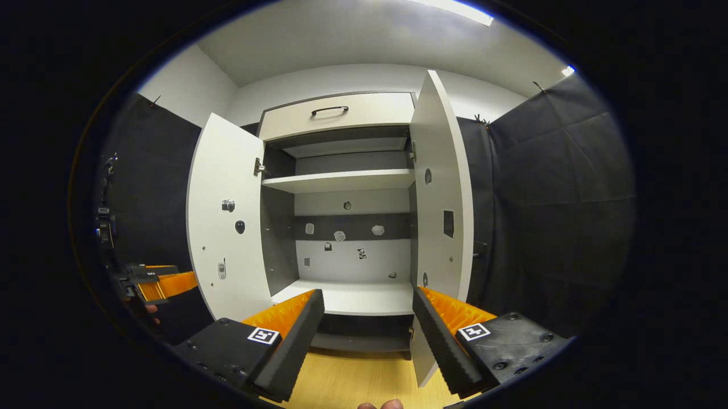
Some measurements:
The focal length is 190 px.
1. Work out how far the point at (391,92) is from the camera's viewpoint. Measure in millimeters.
482 mm
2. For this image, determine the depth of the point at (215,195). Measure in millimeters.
294 mm
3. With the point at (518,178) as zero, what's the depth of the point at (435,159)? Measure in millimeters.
-428 mm
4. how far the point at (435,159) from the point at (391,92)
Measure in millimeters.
392 mm
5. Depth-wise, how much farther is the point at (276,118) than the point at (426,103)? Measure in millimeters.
197 mm
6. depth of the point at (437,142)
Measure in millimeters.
264 mm
